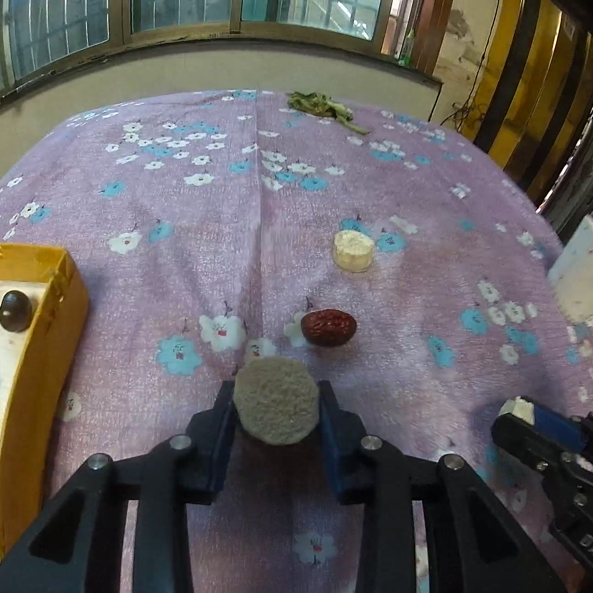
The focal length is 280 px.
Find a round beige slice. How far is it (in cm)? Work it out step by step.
Pixel: (277, 401)
Opposite edges: (233, 394), (319, 406)
Apparent size = √((319 − 233)² + (406 − 394)²) = 87 px
Actual size ≈ 3.2 cm
Distance from the camera = focal length × actual size / apparent size = 280 × 3.2 / 87 = 10.3 cm
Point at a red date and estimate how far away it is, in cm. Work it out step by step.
Pixel: (328, 326)
Opposite edges: (300, 321), (354, 333)
Apparent size = √((354 − 300)² + (333 − 321)²) = 55 px
Actual size ≈ 2.9 cm
Distance from the camera = focal length × actual size / apparent size = 280 × 2.9 / 55 = 14.8 cm
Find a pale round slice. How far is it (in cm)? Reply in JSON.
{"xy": [353, 251], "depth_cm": 17.0}
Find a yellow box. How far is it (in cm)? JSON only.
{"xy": [41, 330], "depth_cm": 10.0}
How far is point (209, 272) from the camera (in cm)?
16.2
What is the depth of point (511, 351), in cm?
15.8
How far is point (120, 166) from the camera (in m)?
0.24
